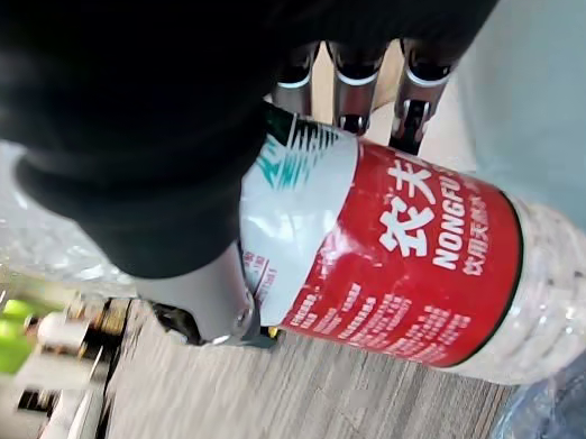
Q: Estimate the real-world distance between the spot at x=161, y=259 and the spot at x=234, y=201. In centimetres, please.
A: 1.6 centimetres
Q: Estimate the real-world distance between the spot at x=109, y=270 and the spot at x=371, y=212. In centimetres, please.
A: 6.1 centimetres
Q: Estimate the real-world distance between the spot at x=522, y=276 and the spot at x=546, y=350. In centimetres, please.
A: 2.4 centimetres
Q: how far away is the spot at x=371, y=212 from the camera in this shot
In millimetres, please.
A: 90 millimetres
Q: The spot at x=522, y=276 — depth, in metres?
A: 0.097 metres
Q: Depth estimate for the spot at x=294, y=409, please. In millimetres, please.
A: 1088 millimetres
